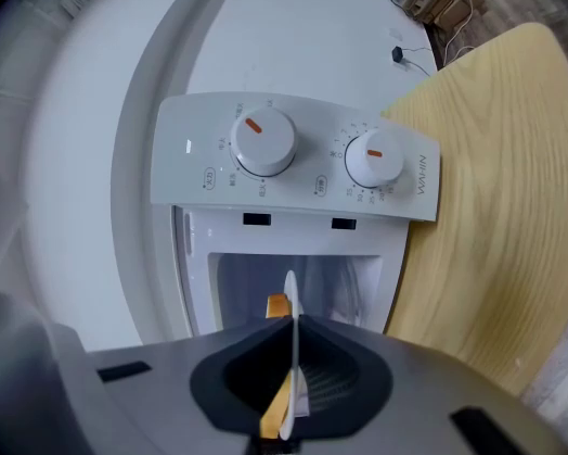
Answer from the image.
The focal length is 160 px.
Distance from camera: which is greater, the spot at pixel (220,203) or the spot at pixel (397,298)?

the spot at pixel (397,298)

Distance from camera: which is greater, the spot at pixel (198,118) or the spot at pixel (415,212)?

the spot at pixel (415,212)

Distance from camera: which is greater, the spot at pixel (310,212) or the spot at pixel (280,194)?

the spot at pixel (310,212)

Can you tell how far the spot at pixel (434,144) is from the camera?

4.4 inches

